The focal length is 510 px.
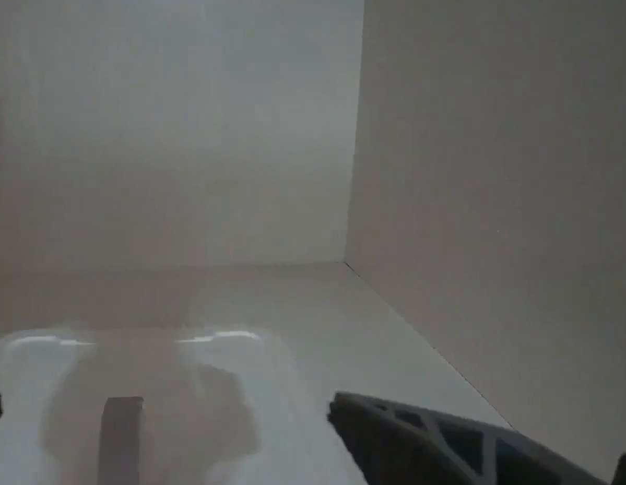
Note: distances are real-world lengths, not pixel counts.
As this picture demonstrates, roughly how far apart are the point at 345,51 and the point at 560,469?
68.4 centimetres

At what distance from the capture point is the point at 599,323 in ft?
1.168

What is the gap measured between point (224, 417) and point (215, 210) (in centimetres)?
37.9

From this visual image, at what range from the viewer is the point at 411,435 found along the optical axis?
0.087 metres

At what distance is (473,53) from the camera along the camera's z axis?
47.4cm

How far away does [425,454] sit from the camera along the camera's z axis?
3.29 inches

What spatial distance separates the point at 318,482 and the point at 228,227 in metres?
0.447

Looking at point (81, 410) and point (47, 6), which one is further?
point (47, 6)

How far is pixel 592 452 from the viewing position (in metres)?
0.355

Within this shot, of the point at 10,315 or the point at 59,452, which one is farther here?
the point at 10,315

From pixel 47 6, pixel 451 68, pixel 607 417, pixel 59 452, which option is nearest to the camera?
pixel 59 452

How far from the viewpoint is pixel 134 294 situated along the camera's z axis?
60.7 cm

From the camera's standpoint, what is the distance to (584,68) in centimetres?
35.6

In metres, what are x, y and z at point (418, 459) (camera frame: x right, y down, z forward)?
(0.018, 0.035, 0.085)

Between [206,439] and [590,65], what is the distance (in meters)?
0.365

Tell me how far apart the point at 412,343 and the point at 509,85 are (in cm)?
26.5

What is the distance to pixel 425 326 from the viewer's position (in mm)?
573

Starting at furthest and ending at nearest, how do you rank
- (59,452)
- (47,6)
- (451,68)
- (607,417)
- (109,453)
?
(47,6)
(451,68)
(607,417)
(59,452)
(109,453)

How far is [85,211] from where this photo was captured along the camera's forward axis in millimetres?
650

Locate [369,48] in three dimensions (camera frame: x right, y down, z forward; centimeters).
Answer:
(7.8, -25.1, 68.1)

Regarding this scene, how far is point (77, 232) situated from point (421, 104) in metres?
0.462

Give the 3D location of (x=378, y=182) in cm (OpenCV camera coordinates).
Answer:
(8.4, -7.5, 67.2)

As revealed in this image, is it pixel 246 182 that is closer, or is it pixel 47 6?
pixel 47 6
